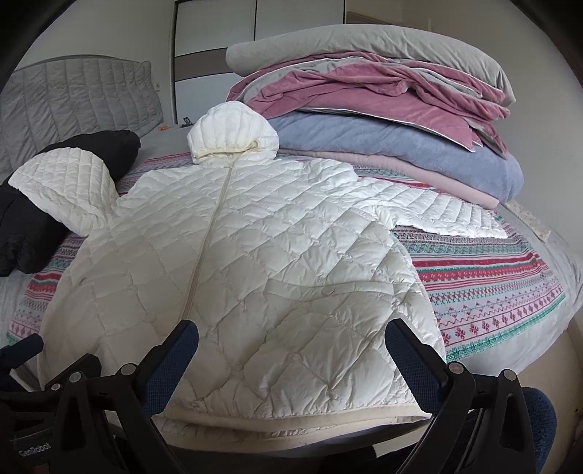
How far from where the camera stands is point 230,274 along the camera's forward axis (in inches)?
10.63

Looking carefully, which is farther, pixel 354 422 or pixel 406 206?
pixel 406 206

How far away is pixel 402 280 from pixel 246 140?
522mm

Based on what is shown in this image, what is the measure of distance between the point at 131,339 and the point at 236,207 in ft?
0.927

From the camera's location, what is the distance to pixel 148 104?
1057mm

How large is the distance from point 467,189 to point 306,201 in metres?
0.489

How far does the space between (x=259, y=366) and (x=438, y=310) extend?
0.256m

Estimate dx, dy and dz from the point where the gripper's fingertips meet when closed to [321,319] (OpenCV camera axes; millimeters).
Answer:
(29, 31, 94)

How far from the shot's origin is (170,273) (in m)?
0.257

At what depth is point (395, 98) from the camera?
0.435 m

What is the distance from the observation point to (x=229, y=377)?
0.178 metres

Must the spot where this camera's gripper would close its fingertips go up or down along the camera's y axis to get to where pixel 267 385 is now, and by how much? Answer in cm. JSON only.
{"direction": "down", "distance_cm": 7.7}

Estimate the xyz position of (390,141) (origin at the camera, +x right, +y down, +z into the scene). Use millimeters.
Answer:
(263, -299, 510)

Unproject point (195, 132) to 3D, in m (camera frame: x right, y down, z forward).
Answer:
(-0.267, -0.332, 0.515)

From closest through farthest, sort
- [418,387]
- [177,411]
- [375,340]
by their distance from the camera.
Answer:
1. [418,387]
2. [177,411]
3. [375,340]

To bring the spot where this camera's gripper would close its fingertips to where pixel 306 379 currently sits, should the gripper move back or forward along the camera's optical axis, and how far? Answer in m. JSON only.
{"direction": "forward", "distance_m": 0.045}

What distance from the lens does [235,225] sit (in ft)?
1.158

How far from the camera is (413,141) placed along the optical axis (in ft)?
1.589

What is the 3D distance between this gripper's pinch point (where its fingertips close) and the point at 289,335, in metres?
0.093

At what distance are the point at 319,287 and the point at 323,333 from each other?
0.219 ft

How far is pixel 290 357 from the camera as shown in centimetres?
19.1

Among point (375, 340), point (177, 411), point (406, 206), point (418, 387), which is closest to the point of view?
point (418, 387)

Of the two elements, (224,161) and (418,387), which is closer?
(418,387)

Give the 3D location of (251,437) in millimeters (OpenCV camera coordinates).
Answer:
(-34, 153, 139)

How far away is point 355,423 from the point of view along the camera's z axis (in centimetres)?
14.7

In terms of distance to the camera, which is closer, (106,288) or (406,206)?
(106,288)

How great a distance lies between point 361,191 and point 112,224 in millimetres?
522
